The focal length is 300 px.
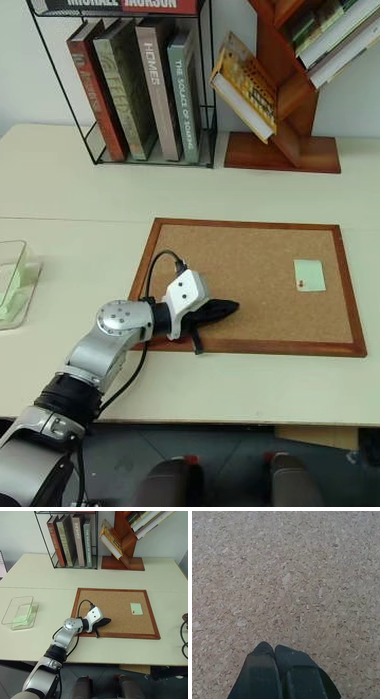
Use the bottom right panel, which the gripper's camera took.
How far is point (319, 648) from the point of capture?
113 millimetres

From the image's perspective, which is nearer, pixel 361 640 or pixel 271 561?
pixel 361 640

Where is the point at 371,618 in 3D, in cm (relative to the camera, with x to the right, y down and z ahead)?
(3.3, 0.5, 12.3)

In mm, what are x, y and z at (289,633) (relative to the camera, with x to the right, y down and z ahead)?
(1, 11, 118)

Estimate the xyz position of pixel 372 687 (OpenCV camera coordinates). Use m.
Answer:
(0.028, 0.027, 0.101)

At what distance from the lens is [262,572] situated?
0.146 metres

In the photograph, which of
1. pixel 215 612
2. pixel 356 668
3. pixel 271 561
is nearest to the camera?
pixel 356 668

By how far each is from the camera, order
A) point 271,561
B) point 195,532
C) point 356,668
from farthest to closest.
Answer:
point 195,532, point 271,561, point 356,668

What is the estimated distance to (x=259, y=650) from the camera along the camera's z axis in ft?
0.335

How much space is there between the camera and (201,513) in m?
0.189

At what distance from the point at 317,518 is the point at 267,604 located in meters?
0.074

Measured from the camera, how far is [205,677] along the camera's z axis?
10.3 centimetres

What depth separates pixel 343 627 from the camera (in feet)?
0.393

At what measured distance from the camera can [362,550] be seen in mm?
155

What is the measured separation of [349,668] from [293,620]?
30mm

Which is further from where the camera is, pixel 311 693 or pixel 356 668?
pixel 356 668

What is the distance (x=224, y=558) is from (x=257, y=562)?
1.8 centimetres

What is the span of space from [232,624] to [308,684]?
5.8 cm

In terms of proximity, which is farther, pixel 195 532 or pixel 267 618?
pixel 195 532

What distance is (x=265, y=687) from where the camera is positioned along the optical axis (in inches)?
2.73

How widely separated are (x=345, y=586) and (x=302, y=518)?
0.206 feet

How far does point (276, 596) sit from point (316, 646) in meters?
0.032

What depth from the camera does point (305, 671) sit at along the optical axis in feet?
0.254
